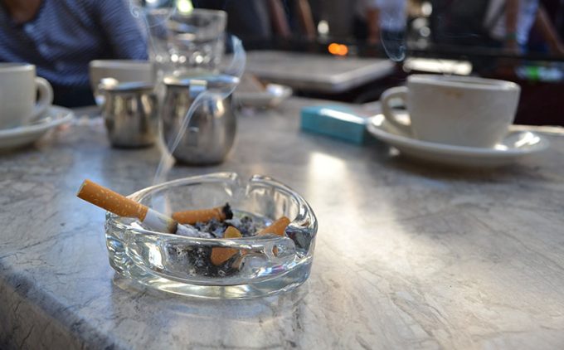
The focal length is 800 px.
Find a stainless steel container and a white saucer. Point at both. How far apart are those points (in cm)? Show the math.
Stainless steel container: pixel (203, 120), depth ≈ 63.0 cm
White saucer: pixel (459, 153), depth ≈ 62.1 cm
Difference in the image plane ≈ 20.1 cm
Depth difference = 63.0 - 62.1 = 0.9 cm
Distance = sqrt(difference in the image plane^2 + depth difference^2) = sqrt(20.1^2 + 0.9^2) = 20.1 cm
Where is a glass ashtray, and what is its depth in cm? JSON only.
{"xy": [195, 252], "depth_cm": 43.4}
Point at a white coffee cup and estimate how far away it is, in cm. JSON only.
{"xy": [454, 109], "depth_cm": 63.3}
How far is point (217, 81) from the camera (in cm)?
63.4
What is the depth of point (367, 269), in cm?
47.2
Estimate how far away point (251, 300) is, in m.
0.437
